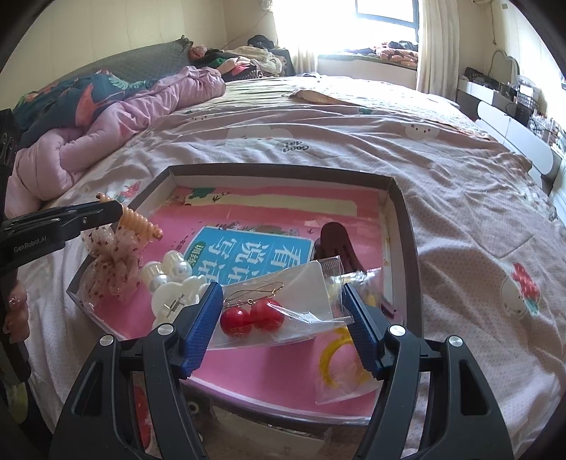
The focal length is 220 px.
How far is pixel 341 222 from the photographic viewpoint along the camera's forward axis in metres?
0.219

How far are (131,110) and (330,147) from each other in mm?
802

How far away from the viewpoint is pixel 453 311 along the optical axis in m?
0.130

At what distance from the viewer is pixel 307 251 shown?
194mm

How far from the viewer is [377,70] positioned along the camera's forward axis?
1819 millimetres

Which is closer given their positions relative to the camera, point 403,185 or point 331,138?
point 403,185

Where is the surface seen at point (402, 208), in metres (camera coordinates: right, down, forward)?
(0.113, -0.022, 0.178)

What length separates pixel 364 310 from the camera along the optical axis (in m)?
0.088

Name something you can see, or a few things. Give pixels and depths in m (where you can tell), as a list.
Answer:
- window [385, 13]
- blue card [247, 253]: 0.197 m
- spotted sheer bow [111, 264]: 0.170 m
- bagged yellow ring [339, 364]

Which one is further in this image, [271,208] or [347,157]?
[347,157]

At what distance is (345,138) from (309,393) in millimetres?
371

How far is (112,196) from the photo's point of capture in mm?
310

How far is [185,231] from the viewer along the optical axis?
23.0 centimetres

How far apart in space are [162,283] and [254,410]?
113 mm

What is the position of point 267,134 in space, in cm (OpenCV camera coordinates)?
(-2.5, -19.3, 40.0)

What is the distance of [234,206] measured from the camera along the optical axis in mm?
252

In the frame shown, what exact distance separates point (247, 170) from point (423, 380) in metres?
0.278

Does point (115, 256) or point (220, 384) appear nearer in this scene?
point (220, 384)
